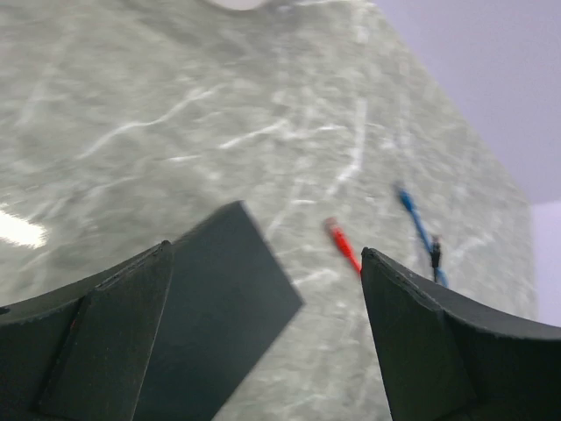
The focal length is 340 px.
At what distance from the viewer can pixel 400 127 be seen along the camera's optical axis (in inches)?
18.63

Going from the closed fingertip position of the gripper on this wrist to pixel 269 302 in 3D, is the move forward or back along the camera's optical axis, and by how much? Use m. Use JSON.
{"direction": "forward", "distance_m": 0.103}

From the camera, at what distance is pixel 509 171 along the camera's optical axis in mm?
756

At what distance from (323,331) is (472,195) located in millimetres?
433

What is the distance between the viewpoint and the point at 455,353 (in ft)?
0.229

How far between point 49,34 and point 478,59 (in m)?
0.565

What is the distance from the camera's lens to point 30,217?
18.9cm

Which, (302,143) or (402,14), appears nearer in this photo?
(302,143)

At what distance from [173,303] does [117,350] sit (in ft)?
0.360

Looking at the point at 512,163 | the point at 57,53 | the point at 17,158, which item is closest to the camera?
the point at 17,158

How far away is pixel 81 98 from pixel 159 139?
0.175 ft

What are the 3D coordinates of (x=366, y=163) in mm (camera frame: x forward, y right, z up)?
(407, 104, 58)

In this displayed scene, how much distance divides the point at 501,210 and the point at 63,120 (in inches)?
29.68

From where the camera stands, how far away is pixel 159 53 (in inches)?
10.08

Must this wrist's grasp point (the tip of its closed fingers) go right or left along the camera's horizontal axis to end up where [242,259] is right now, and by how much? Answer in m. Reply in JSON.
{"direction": "left", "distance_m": 0.020}

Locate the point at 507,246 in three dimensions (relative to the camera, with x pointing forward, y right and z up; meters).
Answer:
(0.673, 0.452, -0.068)

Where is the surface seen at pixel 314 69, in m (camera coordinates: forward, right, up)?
(0.372, 0.038, 0.156)

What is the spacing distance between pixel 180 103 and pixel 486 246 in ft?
1.912

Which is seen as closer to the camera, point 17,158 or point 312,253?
point 17,158

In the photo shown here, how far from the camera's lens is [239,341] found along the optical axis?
23.1cm

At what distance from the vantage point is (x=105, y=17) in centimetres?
23.5

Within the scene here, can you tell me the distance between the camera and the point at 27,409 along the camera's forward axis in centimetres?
6.9

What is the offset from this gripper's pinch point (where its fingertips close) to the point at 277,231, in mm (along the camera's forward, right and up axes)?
(153, 4, 2)

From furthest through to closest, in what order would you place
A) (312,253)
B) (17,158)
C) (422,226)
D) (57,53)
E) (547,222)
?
(547,222) > (422,226) > (312,253) > (57,53) > (17,158)

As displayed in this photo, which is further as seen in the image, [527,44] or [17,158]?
[527,44]

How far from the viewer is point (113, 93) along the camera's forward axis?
0.753ft

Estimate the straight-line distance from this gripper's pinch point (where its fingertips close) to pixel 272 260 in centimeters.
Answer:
11.3
